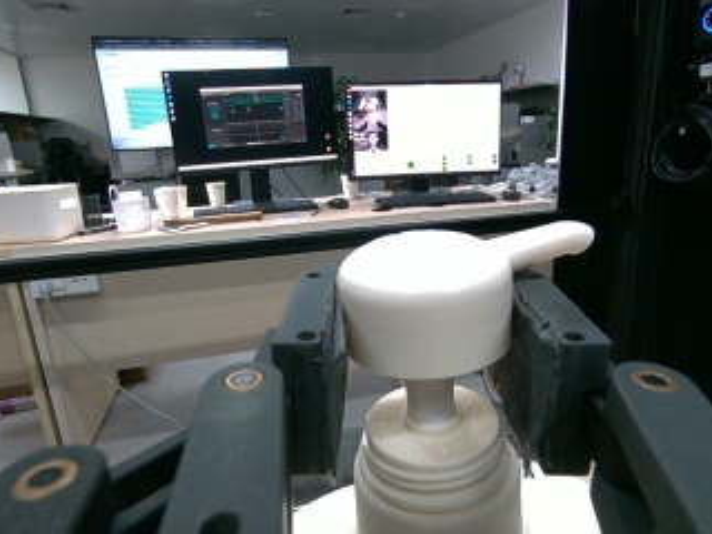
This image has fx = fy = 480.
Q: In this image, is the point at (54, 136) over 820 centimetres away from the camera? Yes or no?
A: No
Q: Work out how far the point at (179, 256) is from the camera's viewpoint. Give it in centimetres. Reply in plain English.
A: Measured from the camera, the point at (179, 256) is 98.7 centimetres away.
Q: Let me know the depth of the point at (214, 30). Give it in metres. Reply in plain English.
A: The camera is separated from the point at (214, 30) by 4.912 metres.
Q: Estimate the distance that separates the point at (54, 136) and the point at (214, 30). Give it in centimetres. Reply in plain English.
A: The actual distance between the point at (54, 136) and the point at (214, 30) is close to 209.5 centimetres.
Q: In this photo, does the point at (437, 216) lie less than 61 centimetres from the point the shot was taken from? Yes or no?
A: No
